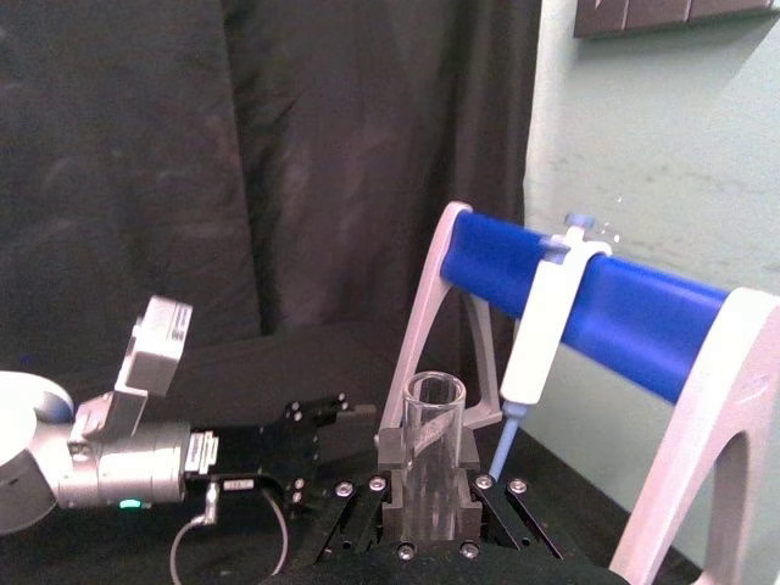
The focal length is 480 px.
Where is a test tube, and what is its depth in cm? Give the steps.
Location: (434, 395)
Opposite edges: (405, 455), (458, 457)
Span in the image = √((458 − 405)² + (457 − 455)²) = 53 px
Physical span ≈ 1.6 cm
Distance from the camera = focal length × physical span / span in the image = 480 × 1.6 / 53 = 14.5 cm
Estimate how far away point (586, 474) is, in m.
0.905
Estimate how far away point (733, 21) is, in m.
0.561
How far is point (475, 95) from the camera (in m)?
0.774
